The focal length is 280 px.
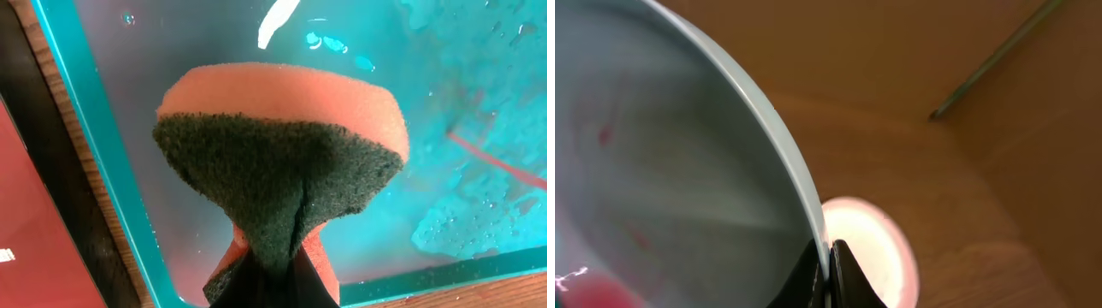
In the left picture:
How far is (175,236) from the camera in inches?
8.18

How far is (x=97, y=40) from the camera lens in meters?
0.152

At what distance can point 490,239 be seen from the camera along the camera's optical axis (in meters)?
0.253

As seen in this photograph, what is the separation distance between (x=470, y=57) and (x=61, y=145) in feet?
0.859

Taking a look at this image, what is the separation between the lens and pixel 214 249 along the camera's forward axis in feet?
0.713

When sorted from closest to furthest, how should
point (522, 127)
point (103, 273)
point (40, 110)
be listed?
point (40, 110) < point (103, 273) < point (522, 127)

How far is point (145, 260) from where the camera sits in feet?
0.655

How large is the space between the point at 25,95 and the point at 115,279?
0.131m

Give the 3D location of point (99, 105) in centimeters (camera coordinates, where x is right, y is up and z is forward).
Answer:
(-10.2, 2.9, 16.0)

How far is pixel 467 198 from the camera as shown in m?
0.231

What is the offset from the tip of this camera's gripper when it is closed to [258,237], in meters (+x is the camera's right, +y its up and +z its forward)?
(-0.003, 0.012, -0.024)

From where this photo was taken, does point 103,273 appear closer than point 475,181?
Yes

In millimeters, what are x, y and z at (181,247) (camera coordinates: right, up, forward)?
(-72, -71, 213)

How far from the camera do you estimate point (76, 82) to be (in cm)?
14.8

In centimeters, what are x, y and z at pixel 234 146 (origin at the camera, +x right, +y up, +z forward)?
(-0.9, 0.2, 6.4)

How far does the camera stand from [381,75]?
18.0cm

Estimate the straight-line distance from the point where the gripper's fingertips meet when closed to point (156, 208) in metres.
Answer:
0.132

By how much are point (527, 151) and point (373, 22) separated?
0.169 meters

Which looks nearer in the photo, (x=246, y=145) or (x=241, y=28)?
(x=246, y=145)

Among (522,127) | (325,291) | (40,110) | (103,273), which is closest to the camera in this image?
(325,291)

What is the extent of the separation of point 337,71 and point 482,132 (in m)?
0.126

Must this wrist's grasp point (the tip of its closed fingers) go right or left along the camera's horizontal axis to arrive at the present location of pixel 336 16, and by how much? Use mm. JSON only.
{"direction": "right", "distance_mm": 37}

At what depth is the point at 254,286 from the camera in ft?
0.207

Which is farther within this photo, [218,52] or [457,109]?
[457,109]

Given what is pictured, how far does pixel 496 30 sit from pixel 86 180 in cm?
28.4

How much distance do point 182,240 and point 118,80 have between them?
0.121 metres

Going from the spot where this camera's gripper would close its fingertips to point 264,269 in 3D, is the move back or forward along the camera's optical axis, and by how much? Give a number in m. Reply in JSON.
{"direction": "back", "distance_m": 0.023}
